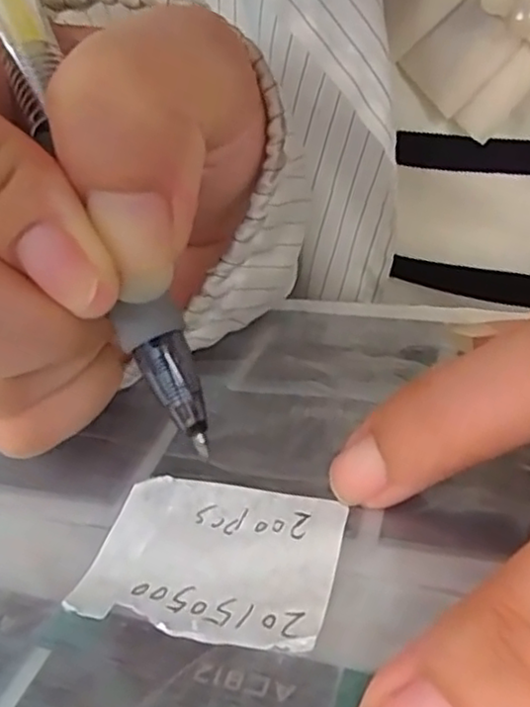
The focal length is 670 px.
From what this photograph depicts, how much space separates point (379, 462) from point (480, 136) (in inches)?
4.44

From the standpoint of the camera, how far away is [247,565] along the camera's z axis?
0.112m

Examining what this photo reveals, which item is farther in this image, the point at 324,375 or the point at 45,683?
the point at 324,375

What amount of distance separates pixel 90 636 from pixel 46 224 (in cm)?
6.1

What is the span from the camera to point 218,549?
0.378 ft

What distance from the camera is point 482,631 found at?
0.075m

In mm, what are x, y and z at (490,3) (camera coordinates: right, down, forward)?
(56, -87, 162)

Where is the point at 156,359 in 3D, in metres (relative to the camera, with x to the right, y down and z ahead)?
(-0.018, 0.001, 0.111)

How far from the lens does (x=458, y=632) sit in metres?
0.077

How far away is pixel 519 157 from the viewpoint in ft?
0.618

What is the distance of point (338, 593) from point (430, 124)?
135mm

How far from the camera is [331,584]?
0.349 ft

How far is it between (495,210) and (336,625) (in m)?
0.137

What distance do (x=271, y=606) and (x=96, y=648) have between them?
2.6 cm

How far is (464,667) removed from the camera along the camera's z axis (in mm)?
75

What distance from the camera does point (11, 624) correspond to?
0.355 feet

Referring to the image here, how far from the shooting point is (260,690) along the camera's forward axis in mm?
94

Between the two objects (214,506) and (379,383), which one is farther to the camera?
(379,383)

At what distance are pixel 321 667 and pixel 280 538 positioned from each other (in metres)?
0.024

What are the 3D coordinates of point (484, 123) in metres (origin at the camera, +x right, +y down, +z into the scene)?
(0.060, -0.063, 0.179)

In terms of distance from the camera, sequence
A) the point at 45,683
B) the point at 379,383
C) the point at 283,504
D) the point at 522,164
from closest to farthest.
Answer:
the point at 45,683, the point at 283,504, the point at 379,383, the point at 522,164

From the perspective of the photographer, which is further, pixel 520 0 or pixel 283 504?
pixel 520 0

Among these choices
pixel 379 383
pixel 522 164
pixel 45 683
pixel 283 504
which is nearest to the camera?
pixel 45 683
